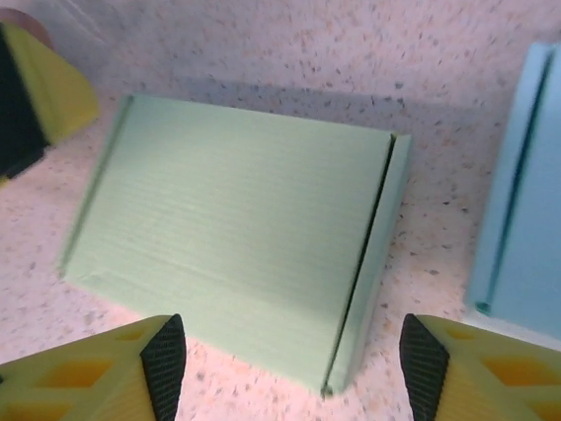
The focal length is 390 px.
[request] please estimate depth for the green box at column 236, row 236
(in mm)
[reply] About 165 millimetres from the camera.
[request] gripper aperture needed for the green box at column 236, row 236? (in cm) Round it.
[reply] 10 centimetres
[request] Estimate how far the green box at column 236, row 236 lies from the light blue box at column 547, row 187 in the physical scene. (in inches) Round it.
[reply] About 5 inches, straight-line.
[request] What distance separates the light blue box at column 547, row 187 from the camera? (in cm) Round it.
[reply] Roughly 13 centimetres from the viewpoint.
